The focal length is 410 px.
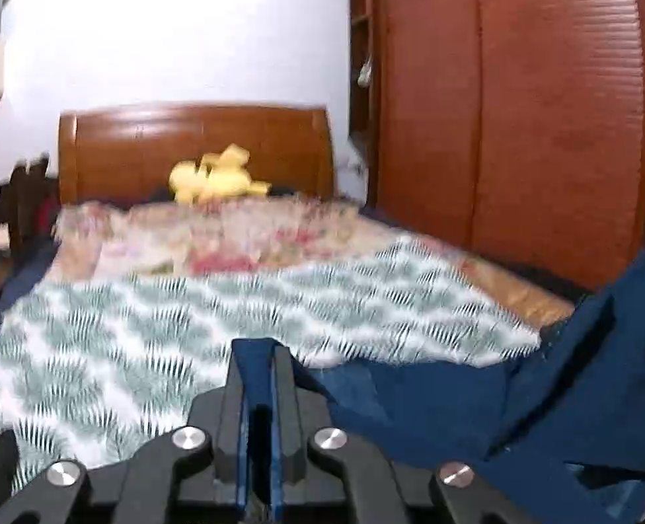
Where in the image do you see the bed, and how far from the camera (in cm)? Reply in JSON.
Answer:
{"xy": [149, 341], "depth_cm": 76.0}

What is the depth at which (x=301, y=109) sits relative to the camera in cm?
220.4

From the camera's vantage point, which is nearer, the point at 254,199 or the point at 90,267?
the point at 90,267

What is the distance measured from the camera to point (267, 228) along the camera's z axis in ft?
5.49

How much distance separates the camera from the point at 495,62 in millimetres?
1207

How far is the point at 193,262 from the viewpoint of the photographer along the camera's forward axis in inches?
49.03

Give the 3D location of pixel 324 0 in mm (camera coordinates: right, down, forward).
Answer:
(66, -1572, 2089)

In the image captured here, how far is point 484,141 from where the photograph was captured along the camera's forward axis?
1.34 m

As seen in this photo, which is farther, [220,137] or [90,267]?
[220,137]

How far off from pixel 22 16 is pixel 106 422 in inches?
84.70

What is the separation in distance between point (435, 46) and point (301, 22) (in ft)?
3.23

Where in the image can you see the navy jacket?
(591, 395)

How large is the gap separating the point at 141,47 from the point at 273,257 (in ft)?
4.64

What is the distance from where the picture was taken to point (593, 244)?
0.98 m

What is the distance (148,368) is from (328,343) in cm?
36.1

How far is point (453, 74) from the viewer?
1.43 metres

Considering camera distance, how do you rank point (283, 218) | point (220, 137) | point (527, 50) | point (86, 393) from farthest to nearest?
point (220, 137), point (283, 218), point (527, 50), point (86, 393)

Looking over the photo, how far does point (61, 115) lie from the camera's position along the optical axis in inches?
65.42

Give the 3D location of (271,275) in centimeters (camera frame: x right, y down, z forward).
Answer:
(-14.7, 3.8, 116.7)
